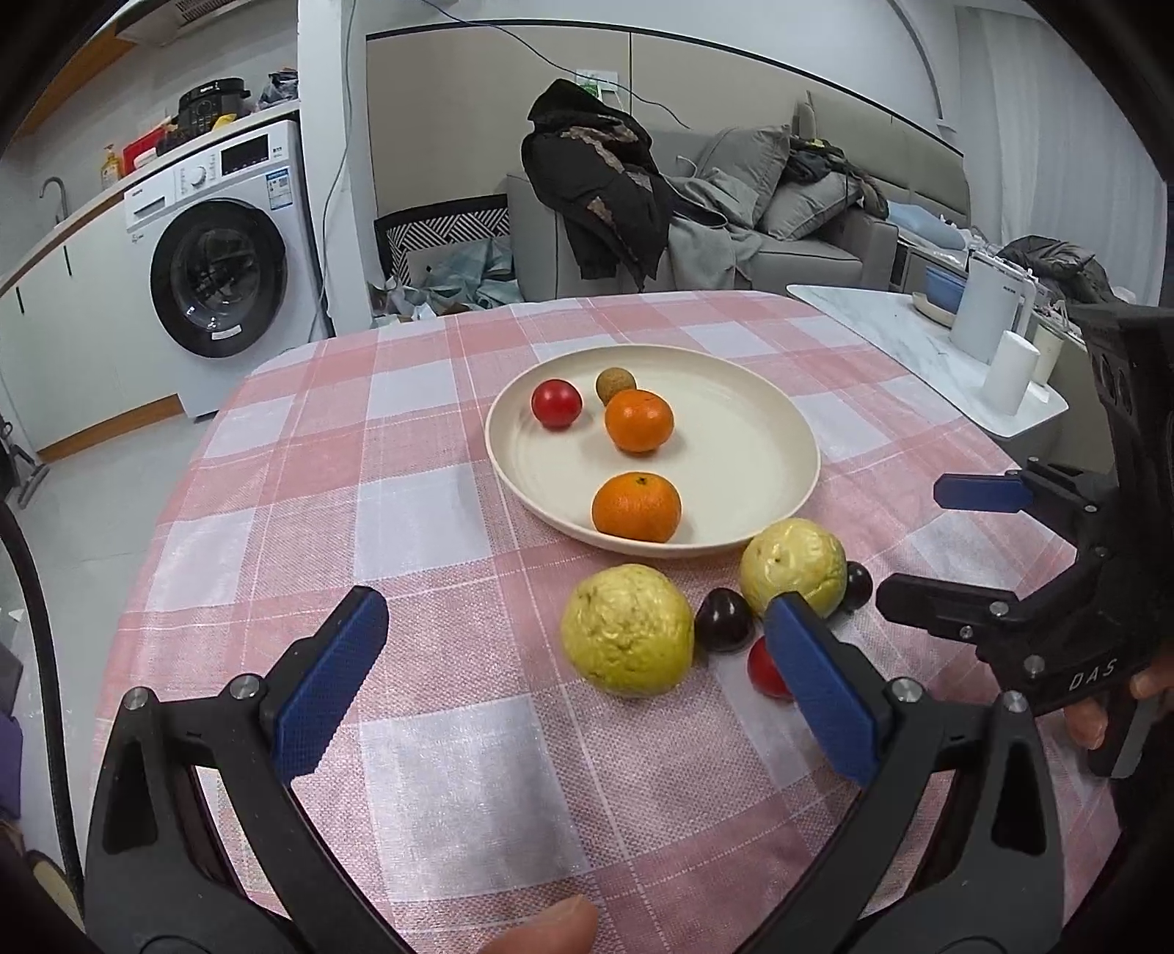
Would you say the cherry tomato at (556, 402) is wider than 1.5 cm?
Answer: Yes.
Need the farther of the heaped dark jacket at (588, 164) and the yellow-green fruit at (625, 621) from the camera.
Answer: heaped dark jacket
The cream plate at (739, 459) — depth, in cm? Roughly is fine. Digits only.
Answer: 27
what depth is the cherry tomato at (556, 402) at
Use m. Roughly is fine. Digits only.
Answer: 0.27
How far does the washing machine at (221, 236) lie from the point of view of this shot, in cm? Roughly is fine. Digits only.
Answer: 93
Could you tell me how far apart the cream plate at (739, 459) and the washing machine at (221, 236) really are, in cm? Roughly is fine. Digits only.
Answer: 151
